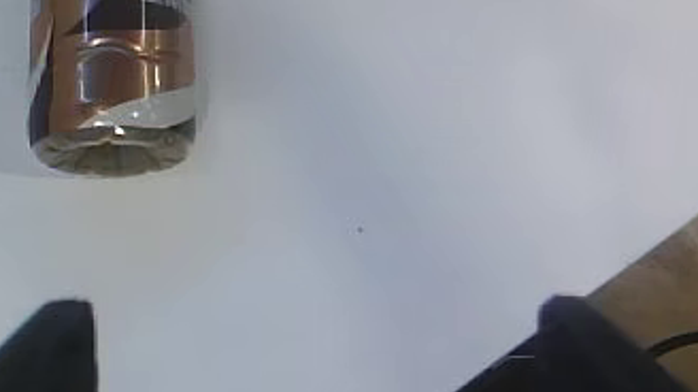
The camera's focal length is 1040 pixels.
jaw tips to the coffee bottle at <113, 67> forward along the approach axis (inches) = 9
